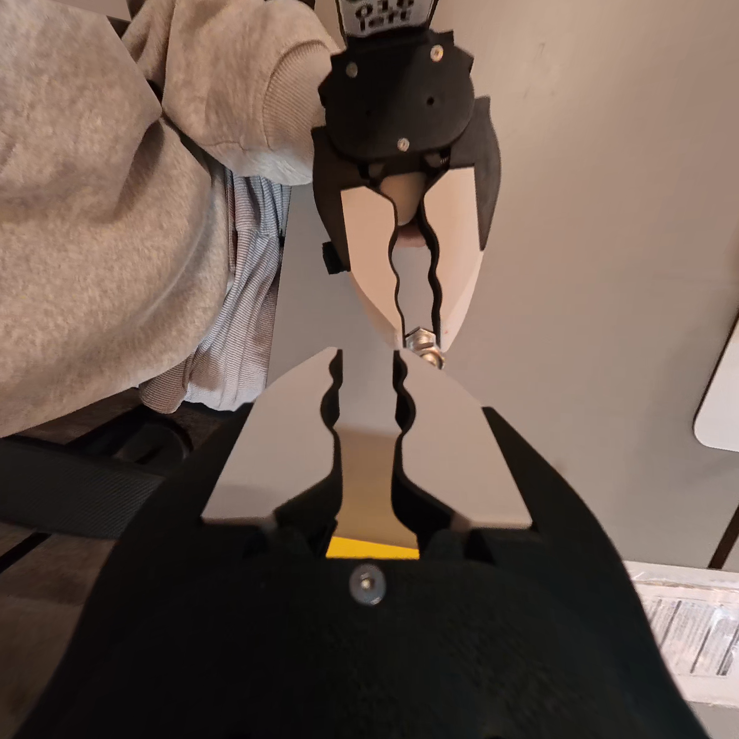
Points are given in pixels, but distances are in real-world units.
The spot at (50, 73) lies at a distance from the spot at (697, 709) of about 38.5 inches.
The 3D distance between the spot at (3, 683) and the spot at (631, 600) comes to 99.1 inches.
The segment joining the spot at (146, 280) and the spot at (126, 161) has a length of 3.4 inches.
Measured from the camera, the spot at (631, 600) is 2.1 inches away.
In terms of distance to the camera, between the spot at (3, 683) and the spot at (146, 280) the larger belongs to the spot at (3, 683).
